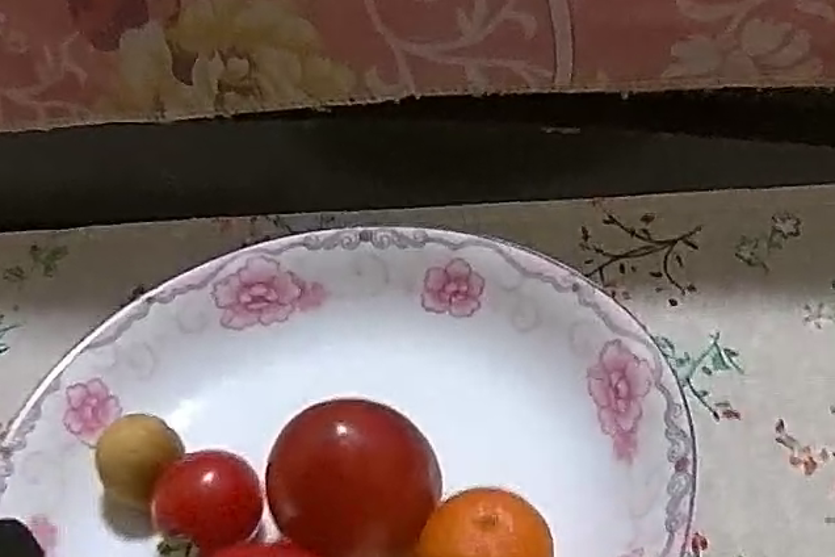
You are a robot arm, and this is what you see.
After rotating the image 360 degrees, does the pale yellow-brown round fruit @ 137,457 appear to the left of the large tomato @ 355,485?
yes
Seen from the camera, in which direction would pushing the small tomato @ 210,503 sideways first bring it nearer to the mandarin @ 485,553: left or right?
right
If a person described the small tomato @ 210,503 as being to the left of the large tomato @ 355,485 here, did they get it right?
yes
